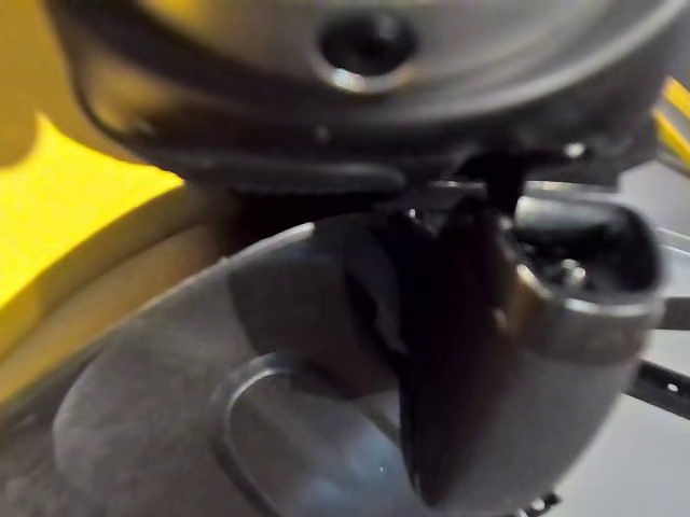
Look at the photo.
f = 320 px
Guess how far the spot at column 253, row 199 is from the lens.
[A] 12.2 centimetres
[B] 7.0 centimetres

[B] 7.0 centimetres

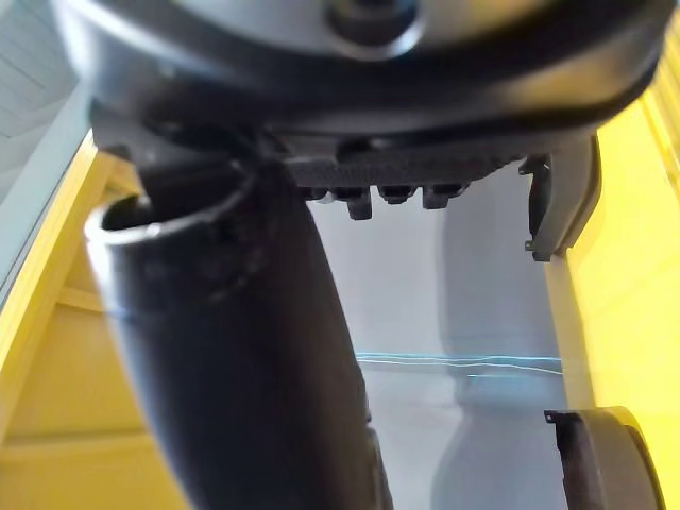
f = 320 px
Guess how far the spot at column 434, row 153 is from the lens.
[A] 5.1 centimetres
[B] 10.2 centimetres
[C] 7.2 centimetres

[C] 7.2 centimetres

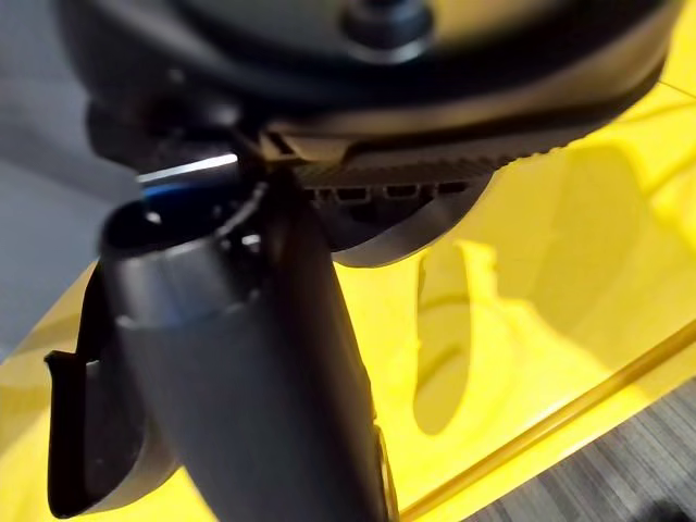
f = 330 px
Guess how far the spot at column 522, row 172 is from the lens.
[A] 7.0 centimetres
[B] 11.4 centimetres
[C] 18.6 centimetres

[C] 18.6 centimetres

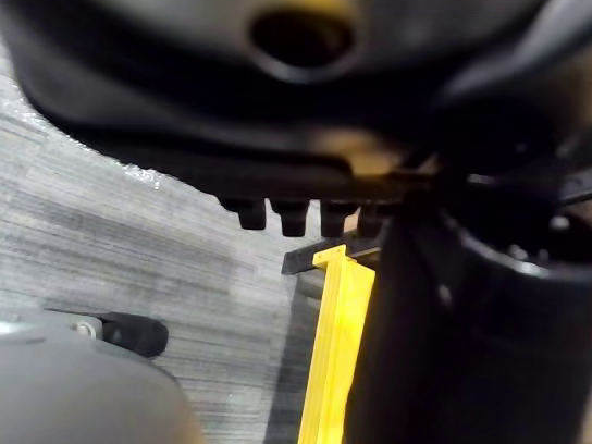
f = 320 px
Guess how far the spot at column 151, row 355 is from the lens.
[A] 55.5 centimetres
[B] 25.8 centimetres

[A] 55.5 centimetres

